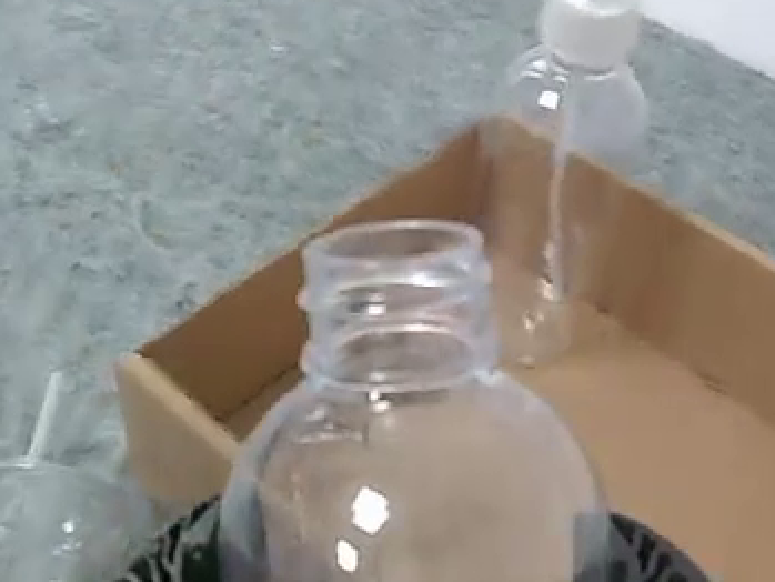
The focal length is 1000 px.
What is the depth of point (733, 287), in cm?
28.2
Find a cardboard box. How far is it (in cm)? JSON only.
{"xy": [751, 420], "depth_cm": 29.5}
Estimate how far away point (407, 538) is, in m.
0.10
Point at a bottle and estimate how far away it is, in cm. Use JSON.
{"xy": [416, 527], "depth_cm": 10.5}
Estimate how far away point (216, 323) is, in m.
0.26
